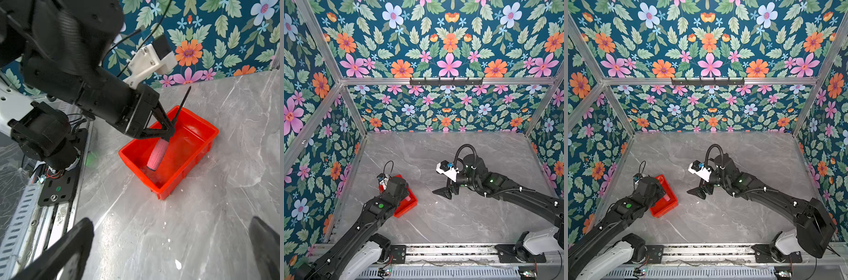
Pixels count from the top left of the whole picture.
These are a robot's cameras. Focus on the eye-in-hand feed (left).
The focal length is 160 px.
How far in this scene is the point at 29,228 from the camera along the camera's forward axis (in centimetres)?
35.3

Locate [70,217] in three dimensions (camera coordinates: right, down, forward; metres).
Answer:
(-0.132, 0.145, 0.349)

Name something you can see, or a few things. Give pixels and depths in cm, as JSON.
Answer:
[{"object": "bin", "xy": [199, 150], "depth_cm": 31.1}, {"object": "screwdriver", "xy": [157, 153], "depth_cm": 28.2}]

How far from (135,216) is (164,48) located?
0.28 metres

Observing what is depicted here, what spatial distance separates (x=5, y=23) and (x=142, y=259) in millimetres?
328

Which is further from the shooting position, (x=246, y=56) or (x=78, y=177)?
(x=246, y=56)

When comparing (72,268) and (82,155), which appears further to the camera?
(82,155)

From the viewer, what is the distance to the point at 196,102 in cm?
47.5

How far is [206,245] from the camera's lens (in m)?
0.26

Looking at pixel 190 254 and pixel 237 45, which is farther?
pixel 237 45

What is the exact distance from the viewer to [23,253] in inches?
12.91

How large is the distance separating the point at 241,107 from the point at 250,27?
0.27m

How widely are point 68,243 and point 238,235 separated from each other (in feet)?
0.96

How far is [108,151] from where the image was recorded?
43.4 centimetres

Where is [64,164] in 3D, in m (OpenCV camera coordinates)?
(-0.160, 0.050, 0.384)

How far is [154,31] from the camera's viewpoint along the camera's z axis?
0.45m

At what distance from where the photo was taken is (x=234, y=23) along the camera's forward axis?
45.6 cm

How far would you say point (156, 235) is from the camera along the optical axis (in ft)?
0.96
